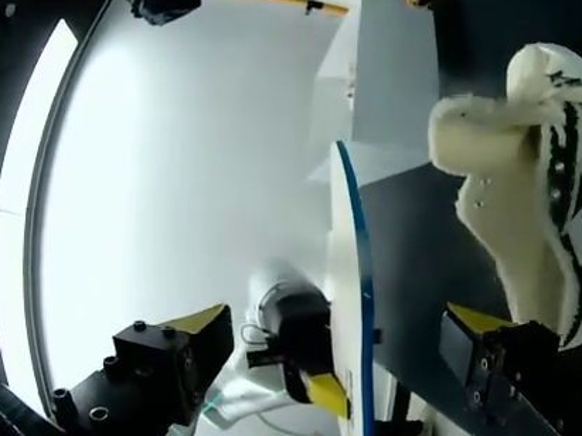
Is the spot at pixel 558,82 located more distant from the camera compared to the spot at pixel 452,276?
1) No
2) Yes
Answer: 1)
how far between the spot at pixel 485,186 and the spot at pixel 111,116
1) 196.5 cm
2) 91.8 cm
Answer: 1)
Give the depth of the spot at pixel 111,116 relative to the camera.
1) 155.2 cm
2) 81.4 cm
Answer: 1)
What's the range from the camera to the spot at pixel 473,302?
1) 62.7 cm
2) 13.4 cm
3) 29.0 cm
Answer: 3)
So how far away from us is the spot at pixel 485,186 in this picture?
1) 18.7 cm
2) 9.9 cm
3) 35.5 cm
Answer: 1)
